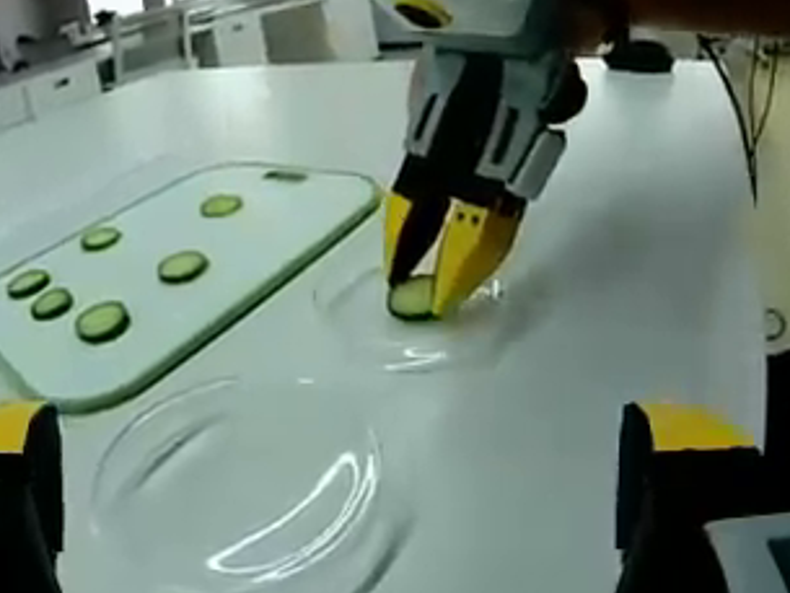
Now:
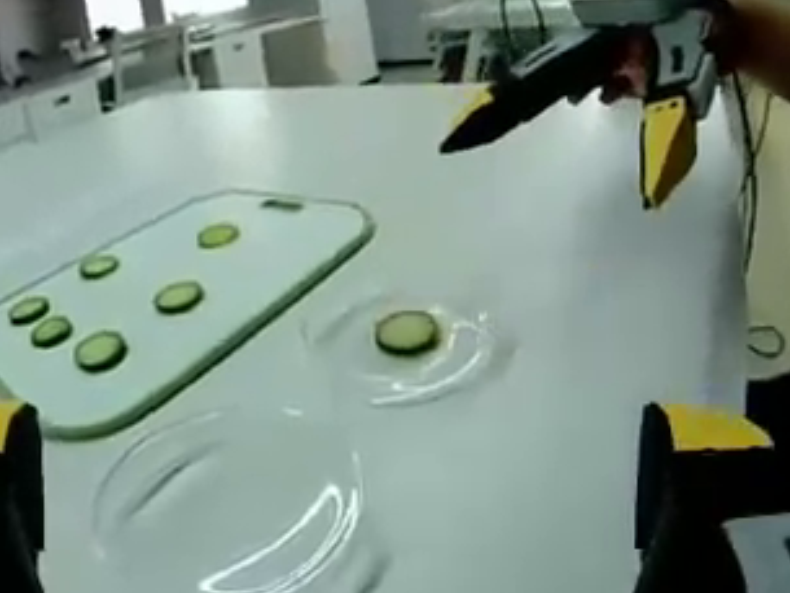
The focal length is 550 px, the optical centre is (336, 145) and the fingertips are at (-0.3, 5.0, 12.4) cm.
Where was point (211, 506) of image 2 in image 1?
[219, 478]
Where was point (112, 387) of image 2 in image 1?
[114, 358]
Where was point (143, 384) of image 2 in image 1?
[147, 355]
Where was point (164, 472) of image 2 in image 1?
[168, 445]
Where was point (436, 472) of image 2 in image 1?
[455, 440]
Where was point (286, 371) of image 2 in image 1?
[295, 339]
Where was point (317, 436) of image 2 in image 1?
[329, 404]
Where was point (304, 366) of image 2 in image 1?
[314, 333]
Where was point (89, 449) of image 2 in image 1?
[90, 422]
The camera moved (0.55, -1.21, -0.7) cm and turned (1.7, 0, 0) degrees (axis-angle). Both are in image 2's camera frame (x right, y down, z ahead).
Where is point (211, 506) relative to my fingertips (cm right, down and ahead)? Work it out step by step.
Same point in image 1: (219, 478)
Lens distortion: too large to triangulate
Depth by eye ≈ 18.4 cm
Right of the camera ≈ -5.1 cm
Down from the camera ≈ 14.7 cm
From the fingertips = (right, down, depth) - fingertips = (-5.1, 14.7, 18.4) - (-0.3, 5.0, 12.4) = (-4.8, 9.7, 6.0) cm
Is that point where the fingertips would close? no
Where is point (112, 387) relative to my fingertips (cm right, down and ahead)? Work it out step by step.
Same point in image 1: (114, 358)
Lens distortion: too large to triangulate
Depth by eye ≈ 25.8 cm
Right of the camera ≈ -12.1 cm
Down from the camera ≈ 13.1 cm
From the fingertips = (right, down, depth) - fingertips = (-12.1, 13.1, 25.8) - (-0.3, 5.0, 12.4) = (-11.8, 8.1, 13.4) cm
Is that point where the fingertips would close? no
